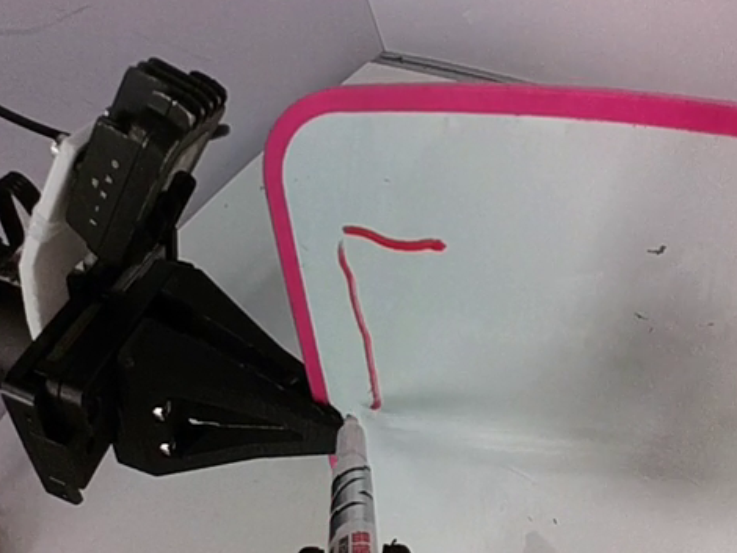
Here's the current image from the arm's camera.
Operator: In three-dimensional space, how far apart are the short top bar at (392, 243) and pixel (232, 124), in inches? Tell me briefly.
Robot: Best guess: 20.4 inches.
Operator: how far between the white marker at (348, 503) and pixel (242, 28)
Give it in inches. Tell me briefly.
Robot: roughly 22.2 inches
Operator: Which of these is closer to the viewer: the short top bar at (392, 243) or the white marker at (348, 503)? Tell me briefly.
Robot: Looks like the white marker.
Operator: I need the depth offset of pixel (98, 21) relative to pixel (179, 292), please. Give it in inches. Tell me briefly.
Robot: Around 10.0 inches deeper.
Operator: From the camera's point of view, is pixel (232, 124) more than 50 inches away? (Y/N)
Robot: N
